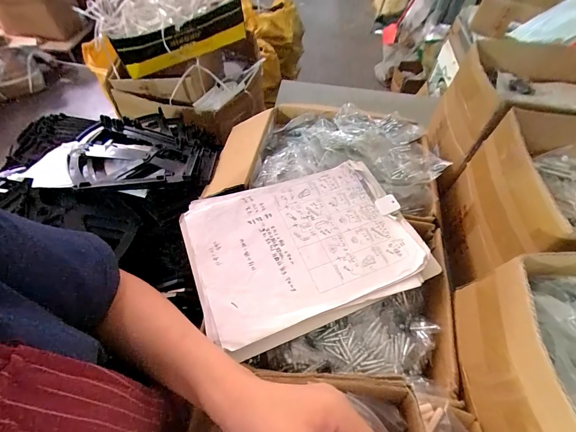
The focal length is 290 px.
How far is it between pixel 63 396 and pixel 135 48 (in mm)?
958

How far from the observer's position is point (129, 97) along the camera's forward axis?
0.840 meters

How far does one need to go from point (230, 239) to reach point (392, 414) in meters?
0.279

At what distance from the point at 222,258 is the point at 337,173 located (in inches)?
9.25

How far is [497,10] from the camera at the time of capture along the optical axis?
3.431ft

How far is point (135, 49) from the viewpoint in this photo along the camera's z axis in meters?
0.868

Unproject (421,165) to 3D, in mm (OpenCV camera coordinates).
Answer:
(246, -93, 539)

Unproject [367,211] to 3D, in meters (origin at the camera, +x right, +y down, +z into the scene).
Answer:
(0.126, -0.007, 0.462)

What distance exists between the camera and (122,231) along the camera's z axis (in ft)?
1.943

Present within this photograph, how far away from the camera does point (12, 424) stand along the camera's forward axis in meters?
0.158

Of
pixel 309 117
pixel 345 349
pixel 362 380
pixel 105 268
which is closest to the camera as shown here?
pixel 362 380

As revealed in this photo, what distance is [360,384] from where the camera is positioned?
0.264m

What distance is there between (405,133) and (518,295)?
1.277 ft

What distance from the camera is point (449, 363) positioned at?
357 mm

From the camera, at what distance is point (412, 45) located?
223.7cm

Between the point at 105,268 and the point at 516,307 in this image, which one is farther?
the point at 105,268

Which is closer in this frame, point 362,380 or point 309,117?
point 362,380

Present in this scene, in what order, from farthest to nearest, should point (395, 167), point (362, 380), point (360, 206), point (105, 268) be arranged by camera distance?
point (395, 167)
point (360, 206)
point (105, 268)
point (362, 380)

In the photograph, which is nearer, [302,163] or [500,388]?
[500,388]

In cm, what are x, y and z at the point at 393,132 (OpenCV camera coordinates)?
(21.2, -16.6, 58.5)

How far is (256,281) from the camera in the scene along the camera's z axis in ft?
1.281

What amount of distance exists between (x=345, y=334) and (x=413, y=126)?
442 millimetres

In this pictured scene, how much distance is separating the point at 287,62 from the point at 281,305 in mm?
1562
